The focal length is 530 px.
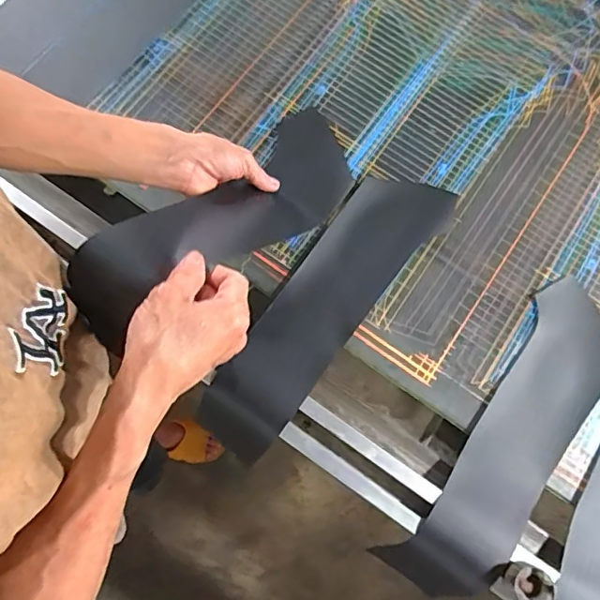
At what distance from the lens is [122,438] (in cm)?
34.3

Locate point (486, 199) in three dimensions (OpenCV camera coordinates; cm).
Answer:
(22.8, -12.3, 64.5)

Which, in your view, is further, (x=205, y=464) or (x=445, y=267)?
(x=205, y=464)

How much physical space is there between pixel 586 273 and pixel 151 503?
1016mm

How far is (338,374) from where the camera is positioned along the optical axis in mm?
586

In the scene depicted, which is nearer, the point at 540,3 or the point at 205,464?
the point at 540,3

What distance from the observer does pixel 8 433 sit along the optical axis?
0.288 m

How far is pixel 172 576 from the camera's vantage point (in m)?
1.178

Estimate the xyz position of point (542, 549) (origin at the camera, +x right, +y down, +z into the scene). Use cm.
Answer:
(24.8, 25.6, 54.0)

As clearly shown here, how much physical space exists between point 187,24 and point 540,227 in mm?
518

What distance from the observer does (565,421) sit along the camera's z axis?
1.906 feet

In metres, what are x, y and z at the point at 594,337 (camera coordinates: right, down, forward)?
(0.339, 0.043, 0.607)

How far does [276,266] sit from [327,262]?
0.060 m

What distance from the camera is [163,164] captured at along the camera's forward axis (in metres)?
0.511

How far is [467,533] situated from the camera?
0.533 m

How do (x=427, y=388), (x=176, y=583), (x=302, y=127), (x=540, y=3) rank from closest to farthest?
(x=427, y=388) < (x=302, y=127) < (x=540, y=3) < (x=176, y=583)

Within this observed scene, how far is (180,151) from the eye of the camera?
1.679 ft

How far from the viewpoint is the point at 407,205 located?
0.636 metres

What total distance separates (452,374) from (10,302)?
1.465 feet

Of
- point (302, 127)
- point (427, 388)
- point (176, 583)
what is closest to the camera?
point (427, 388)

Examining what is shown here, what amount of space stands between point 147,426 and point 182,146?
28.2 centimetres

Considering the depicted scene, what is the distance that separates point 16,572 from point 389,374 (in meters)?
0.389
